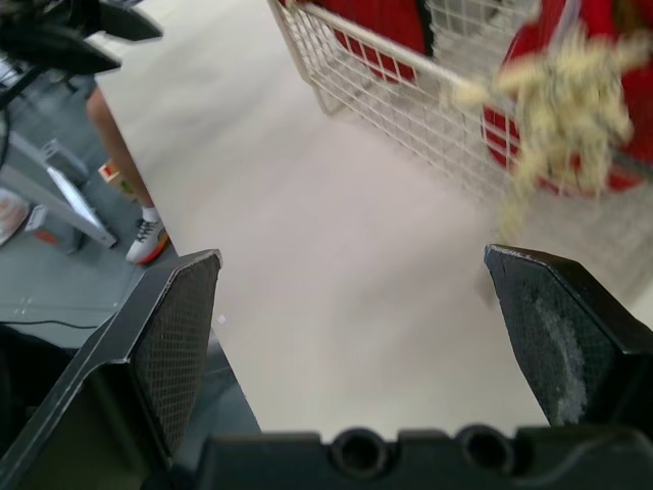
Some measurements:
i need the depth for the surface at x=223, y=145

The range from the camera to the surface at x=223, y=145 is 34.4 cm.

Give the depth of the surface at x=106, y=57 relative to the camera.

Measured from the camera, the surface at x=106, y=57 is 27.3 cm away.

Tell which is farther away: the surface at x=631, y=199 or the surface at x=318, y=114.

Given the surface at x=631, y=199 and the surface at x=318, y=114, the farther one from the lens is the surface at x=318, y=114.

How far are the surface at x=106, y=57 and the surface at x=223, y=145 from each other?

Straight-line distance, the surface at x=106, y=57 to the surface at x=223, y=145: 10.5 cm.

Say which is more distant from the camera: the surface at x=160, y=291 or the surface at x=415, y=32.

Of the surface at x=160, y=291 and the surface at x=415, y=32, the camera is farther from the surface at x=415, y=32.

